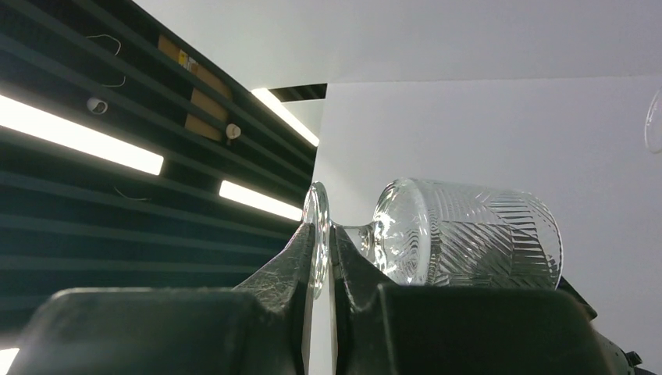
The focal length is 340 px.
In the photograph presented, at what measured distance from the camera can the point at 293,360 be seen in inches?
2.55

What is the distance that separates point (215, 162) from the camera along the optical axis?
84.27 inches

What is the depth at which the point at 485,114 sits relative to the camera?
798 millimetres

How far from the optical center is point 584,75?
0.729m

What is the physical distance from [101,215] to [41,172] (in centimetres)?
30.9

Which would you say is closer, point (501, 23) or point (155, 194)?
point (501, 23)

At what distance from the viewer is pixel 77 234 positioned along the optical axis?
1.463 m

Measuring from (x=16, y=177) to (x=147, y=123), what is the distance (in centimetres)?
57.8

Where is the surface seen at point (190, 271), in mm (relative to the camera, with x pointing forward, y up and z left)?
(2071, -518, 849)

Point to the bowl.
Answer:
(468, 235)

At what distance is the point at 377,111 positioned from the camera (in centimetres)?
90.4

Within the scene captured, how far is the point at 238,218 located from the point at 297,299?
2.432 metres

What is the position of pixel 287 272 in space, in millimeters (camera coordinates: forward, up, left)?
(89, -22, 11)

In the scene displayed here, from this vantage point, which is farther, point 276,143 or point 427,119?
point 276,143

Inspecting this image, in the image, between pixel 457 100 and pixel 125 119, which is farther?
pixel 125 119

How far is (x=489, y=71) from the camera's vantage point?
77.7 cm

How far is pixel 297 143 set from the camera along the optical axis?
2941 millimetres

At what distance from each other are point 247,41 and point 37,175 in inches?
42.83
